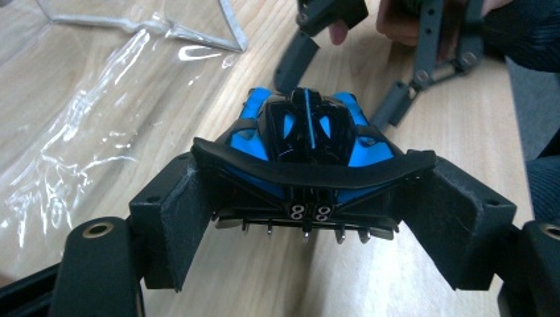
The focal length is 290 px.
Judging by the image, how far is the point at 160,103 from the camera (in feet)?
0.728

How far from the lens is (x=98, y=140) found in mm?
202

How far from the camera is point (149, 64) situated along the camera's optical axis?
0.247m

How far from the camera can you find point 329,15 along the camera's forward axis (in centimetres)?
18.3

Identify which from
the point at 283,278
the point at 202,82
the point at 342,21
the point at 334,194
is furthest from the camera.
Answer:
the point at 202,82

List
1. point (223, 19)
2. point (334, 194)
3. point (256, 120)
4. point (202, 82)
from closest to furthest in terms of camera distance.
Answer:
point (334, 194) < point (256, 120) < point (202, 82) < point (223, 19)

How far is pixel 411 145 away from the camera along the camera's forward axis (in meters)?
0.200

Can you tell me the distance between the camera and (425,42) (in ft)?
0.502

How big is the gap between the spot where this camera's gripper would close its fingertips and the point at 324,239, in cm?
6.5

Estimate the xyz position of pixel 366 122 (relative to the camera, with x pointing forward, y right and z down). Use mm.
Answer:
(120, 36, -15)

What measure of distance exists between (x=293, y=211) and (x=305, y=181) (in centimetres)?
1.4

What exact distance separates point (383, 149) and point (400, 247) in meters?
0.089

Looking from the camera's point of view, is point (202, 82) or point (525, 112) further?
point (525, 112)

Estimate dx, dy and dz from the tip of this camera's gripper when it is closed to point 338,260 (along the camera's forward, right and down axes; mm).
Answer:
(44, 23, 49)

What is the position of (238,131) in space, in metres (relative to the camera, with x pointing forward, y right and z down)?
(0.107, -0.015, -0.010)

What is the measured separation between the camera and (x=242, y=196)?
9.5cm

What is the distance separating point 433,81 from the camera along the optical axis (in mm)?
156

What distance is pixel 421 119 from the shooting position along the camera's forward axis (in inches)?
8.39

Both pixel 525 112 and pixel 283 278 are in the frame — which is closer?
pixel 283 278

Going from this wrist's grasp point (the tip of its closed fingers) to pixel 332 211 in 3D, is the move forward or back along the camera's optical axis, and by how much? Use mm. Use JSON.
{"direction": "back", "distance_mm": 25}

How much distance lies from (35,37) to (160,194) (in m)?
0.306

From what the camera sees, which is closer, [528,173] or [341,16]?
[341,16]

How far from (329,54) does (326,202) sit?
20.1cm

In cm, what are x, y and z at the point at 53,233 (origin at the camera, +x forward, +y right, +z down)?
(16.5, -13.1, 4.3)

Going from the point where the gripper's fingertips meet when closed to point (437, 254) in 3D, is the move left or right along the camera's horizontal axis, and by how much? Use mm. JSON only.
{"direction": "right", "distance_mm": 36}

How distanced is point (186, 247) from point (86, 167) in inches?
5.97

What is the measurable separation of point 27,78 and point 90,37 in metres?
0.065
